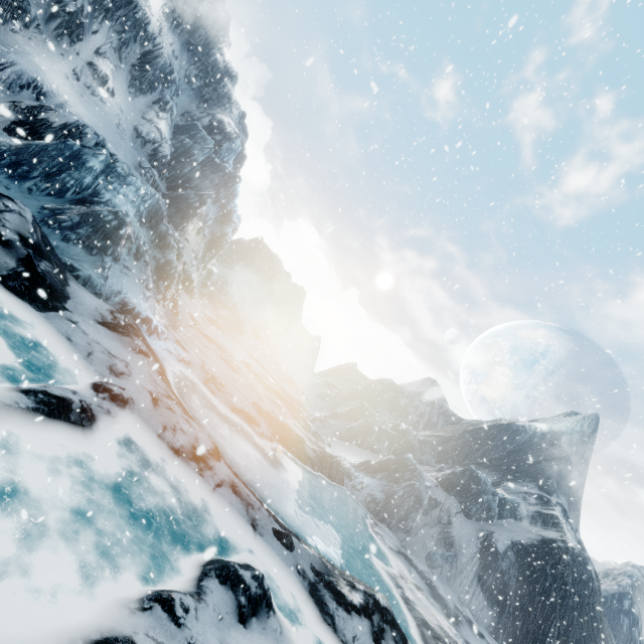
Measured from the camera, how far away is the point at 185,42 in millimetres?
34469

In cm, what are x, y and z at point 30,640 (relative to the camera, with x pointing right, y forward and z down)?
(-305, 337, 333)

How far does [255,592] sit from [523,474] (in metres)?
50.3

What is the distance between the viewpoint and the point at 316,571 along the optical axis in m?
8.97

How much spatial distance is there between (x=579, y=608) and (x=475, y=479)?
1139 cm

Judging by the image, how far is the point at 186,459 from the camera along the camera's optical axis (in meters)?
8.58

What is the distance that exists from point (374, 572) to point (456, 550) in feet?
56.4

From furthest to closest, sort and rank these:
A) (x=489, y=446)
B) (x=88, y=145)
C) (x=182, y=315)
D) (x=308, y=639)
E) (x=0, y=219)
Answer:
1. (x=489, y=446)
2. (x=182, y=315)
3. (x=88, y=145)
4. (x=0, y=219)
5. (x=308, y=639)

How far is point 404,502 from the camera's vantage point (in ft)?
92.6

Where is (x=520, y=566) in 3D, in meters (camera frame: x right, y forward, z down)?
(17.24, 27.94, 21.17)

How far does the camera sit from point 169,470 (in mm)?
7902

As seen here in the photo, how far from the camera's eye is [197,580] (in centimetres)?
557

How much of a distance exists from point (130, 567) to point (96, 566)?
0.61 m

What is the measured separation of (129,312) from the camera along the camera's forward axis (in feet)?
45.8

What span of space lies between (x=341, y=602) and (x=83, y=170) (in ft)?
65.4

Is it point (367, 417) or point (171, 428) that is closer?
point (171, 428)

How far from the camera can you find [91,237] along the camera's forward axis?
1408 cm

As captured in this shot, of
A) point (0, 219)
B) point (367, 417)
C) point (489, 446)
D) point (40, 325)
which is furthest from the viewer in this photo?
point (489, 446)

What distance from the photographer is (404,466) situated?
3192cm

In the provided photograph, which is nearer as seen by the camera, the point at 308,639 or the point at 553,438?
the point at 308,639

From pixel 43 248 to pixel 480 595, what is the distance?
3526cm

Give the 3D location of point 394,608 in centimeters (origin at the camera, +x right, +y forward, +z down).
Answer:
(305, 1345, 1196)

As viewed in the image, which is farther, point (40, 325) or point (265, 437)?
point (265, 437)
